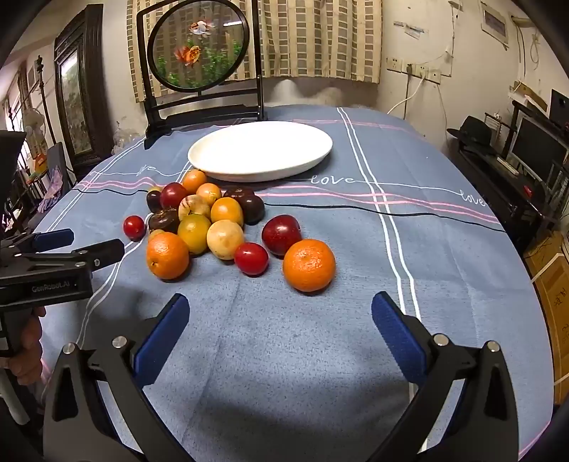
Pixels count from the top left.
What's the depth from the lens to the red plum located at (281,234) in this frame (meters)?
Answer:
0.197 m.
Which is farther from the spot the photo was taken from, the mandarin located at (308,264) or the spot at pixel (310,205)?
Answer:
The spot at pixel (310,205).
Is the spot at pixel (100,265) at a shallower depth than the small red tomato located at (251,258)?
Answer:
Yep.
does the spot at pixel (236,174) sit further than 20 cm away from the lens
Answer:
Yep.
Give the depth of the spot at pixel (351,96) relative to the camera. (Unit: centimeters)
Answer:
96.8 cm.
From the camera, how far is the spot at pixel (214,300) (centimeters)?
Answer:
17.5 cm.
